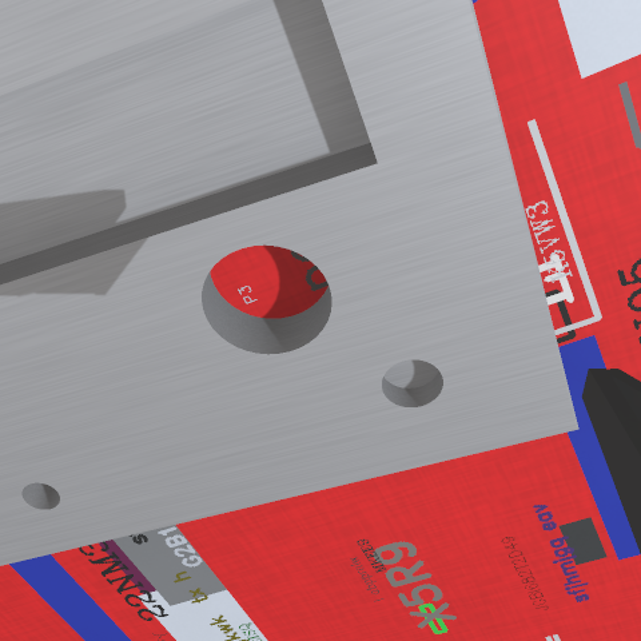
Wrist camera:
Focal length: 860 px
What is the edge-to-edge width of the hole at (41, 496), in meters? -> 0.010
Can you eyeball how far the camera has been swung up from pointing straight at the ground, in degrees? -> 35
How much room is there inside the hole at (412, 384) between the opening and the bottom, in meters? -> 0.007
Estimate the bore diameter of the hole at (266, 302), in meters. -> 0.028
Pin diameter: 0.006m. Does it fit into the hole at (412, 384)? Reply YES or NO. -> YES
